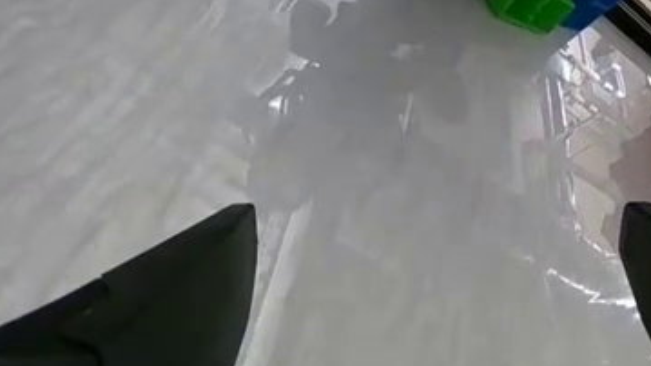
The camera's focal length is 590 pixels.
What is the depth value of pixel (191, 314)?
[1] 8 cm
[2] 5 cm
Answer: 1
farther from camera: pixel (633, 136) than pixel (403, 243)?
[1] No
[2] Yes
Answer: 2
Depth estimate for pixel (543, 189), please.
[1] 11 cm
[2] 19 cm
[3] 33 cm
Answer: 3
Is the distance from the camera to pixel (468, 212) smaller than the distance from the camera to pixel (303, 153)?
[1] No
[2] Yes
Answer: 1
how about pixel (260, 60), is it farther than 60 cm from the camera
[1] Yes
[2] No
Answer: 2
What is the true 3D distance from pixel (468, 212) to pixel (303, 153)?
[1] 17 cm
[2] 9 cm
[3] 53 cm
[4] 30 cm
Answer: 2
